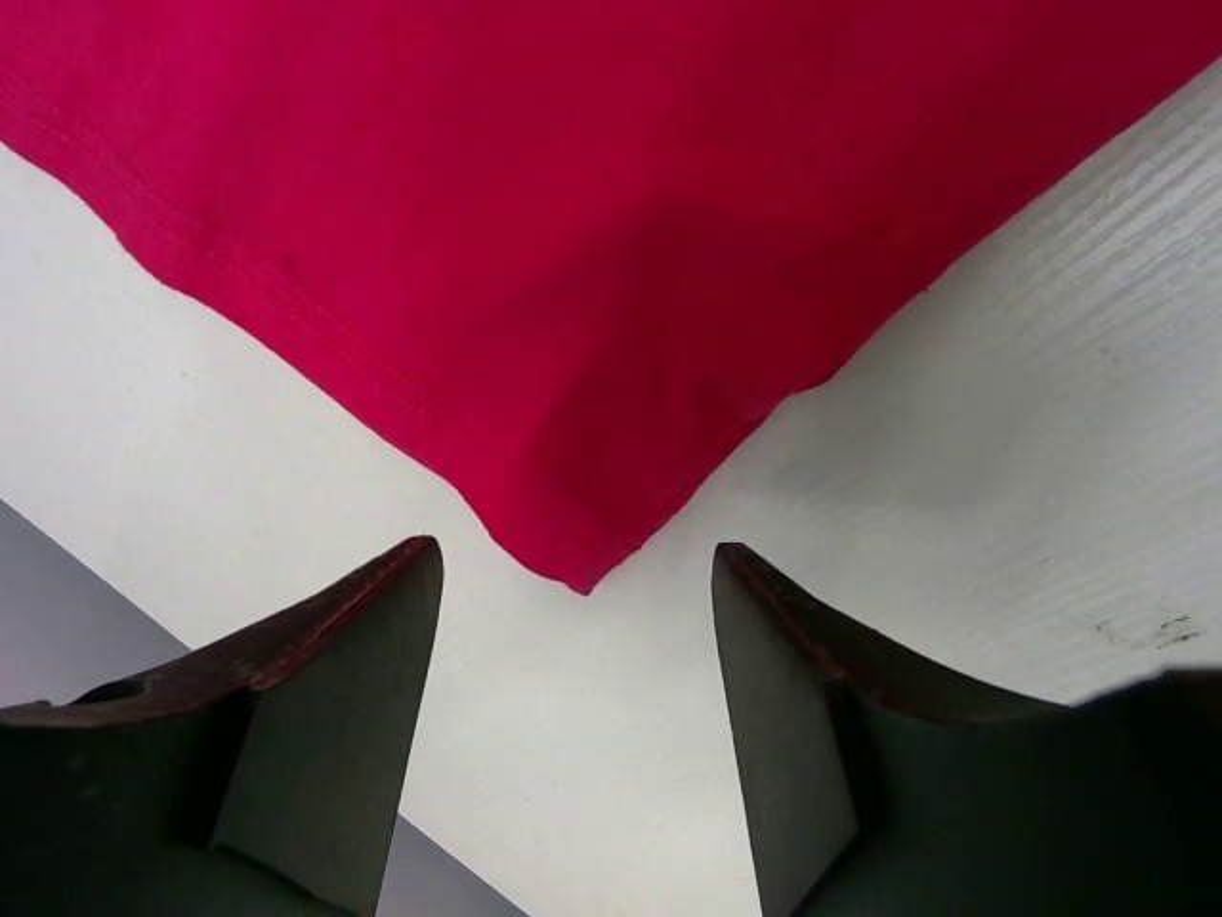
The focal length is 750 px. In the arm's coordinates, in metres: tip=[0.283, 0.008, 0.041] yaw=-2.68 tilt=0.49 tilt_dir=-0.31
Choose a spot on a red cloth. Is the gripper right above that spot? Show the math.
Red cloth: at (558, 237)
Going straight down, the gripper lands at: (624, 484)
Offset right in the image: about -0.013 m
Offset up in the image: about 0.055 m
Image right, in the arm's axes = (cos(yaw), sin(yaw)) = (cos(-2.68), sin(-2.68)) = (-0.895, -0.445)
Image up, in the arm's axes = (-sin(yaw), cos(yaw)) = (0.445, -0.895)
Move = offset right * image right + offset up * image up = -0.013 * (-0.895, -0.445) + 0.055 * (0.445, -0.895) = (0.036, -0.043) m
New position = tip + move = (0.283, 0.008) + (0.036, -0.043) = (0.319, -0.035) m
Distance to move = sqrt(0.036^2 + (-0.043)^2) = 0.056 m
Lined up (within 0.02 m)? 0.056 >= 0.02, so no
